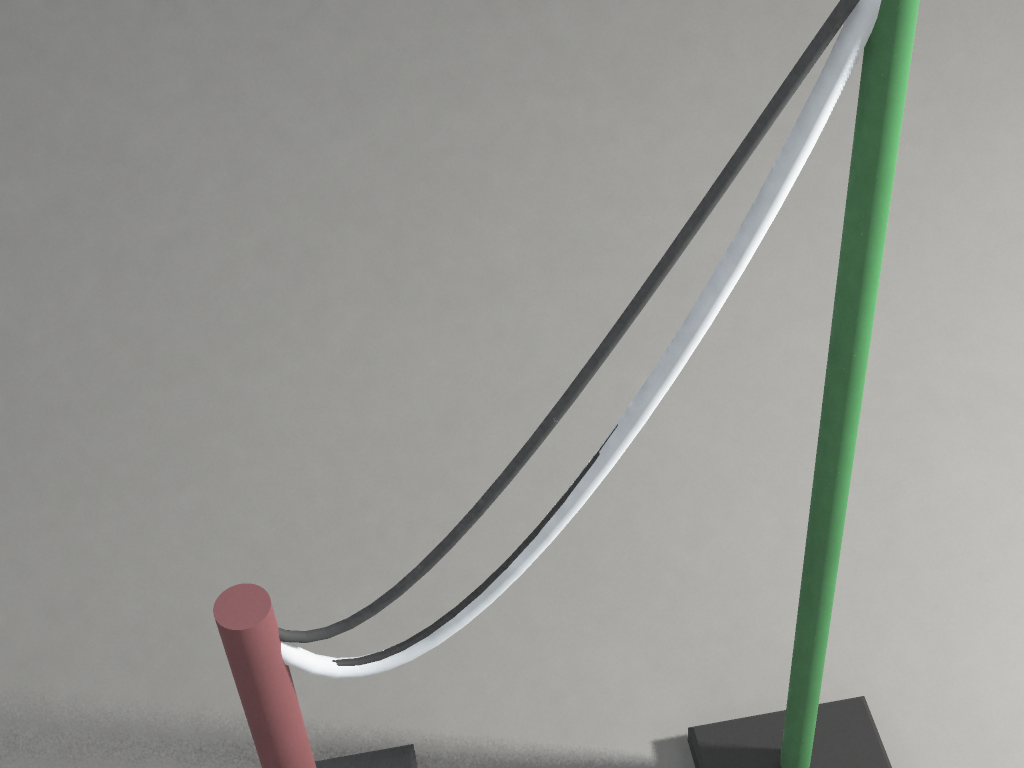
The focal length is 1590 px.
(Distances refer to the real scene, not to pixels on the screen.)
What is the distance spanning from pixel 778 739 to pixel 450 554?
7.63 inches

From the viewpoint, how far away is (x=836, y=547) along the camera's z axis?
22.79 inches

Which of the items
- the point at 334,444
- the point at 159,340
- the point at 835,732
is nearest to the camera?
the point at 835,732

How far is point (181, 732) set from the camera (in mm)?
739

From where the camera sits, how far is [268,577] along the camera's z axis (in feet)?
2.626

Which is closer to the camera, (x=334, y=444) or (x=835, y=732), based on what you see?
(x=835, y=732)

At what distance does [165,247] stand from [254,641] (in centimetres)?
48.4

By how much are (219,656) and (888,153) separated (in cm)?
44.8

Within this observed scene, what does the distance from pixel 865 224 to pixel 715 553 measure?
13.82 inches

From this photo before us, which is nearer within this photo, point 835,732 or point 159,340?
point 835,732

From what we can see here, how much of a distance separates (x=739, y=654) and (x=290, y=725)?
0.246 meters

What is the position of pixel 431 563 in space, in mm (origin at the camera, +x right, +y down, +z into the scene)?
(-28, 62, 552)

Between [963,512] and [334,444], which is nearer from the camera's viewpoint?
[963,512]

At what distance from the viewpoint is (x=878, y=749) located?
0.695 metres

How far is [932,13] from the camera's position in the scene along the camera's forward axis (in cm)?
112.1

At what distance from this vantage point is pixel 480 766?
2.354 ft

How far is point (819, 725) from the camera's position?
2.314ft

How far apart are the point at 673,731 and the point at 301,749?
19.3 centimetres

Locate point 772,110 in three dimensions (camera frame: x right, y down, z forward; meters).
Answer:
(0.072, -0.076, 0.440)

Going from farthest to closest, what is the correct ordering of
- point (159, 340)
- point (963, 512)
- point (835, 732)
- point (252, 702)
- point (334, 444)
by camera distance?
1. point (159, 340)
2. point (334, 444)
3. point (963, 512)
4. point (835, 732)
5. point (252, 702)

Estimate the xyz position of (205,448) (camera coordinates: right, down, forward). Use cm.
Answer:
(-16.7, 3.5, 86.5)

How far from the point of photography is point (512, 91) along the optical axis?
108.4 centimetres

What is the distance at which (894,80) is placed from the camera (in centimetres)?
43.4
